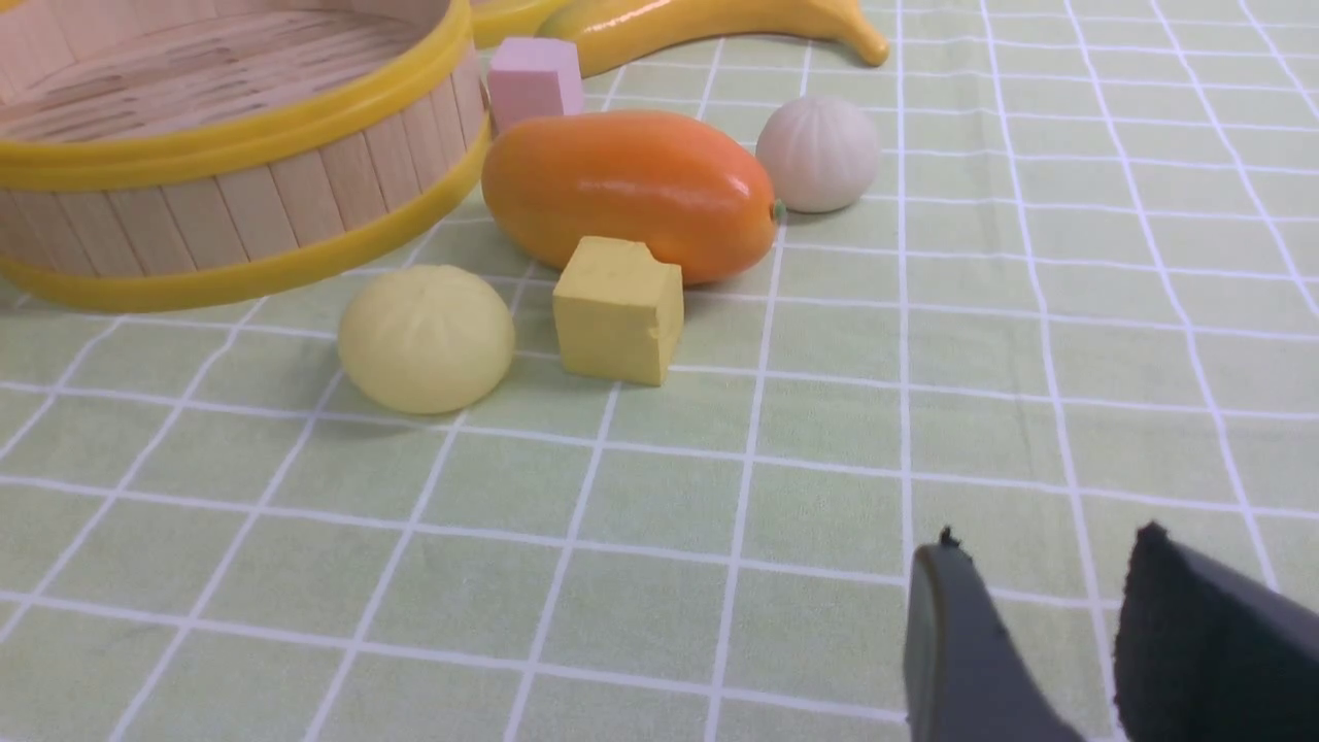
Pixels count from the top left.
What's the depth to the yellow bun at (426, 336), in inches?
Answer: 11.3in from the camera.
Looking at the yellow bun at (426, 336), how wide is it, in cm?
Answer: Roughly 5.5cm.
